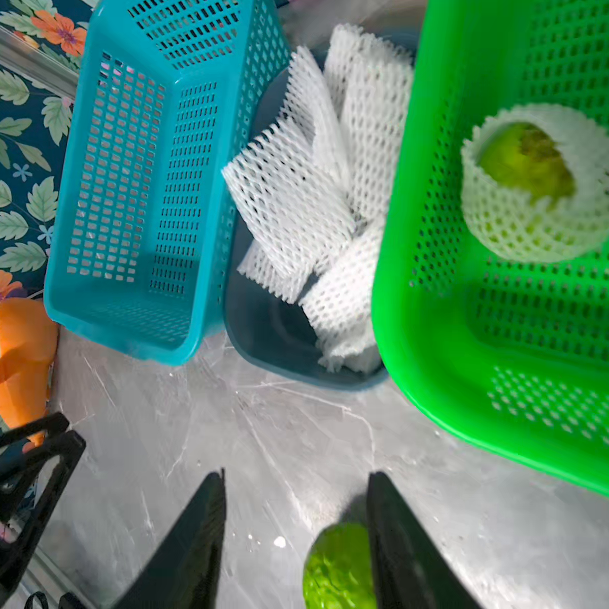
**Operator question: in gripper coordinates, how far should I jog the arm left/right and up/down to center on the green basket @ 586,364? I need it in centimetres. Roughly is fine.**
right: 19 cm / down: 4 cm

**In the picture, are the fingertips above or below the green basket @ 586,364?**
below

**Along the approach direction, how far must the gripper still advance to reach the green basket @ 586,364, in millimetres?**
114 mm

